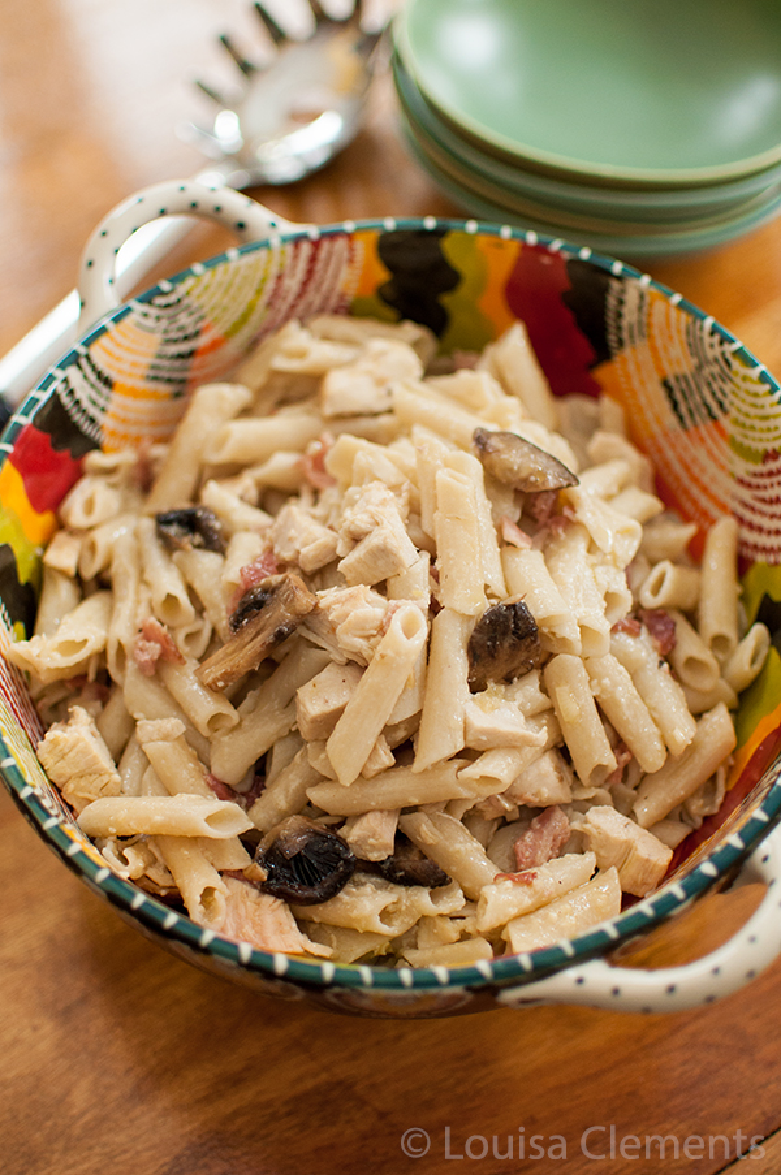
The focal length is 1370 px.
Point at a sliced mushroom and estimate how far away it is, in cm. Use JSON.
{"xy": [258, 627], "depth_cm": 46.4}
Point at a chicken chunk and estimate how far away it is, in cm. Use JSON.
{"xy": [263, 921], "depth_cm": 43.7}
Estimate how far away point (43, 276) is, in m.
0.646
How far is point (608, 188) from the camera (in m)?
0.581
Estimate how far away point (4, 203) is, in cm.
67.3
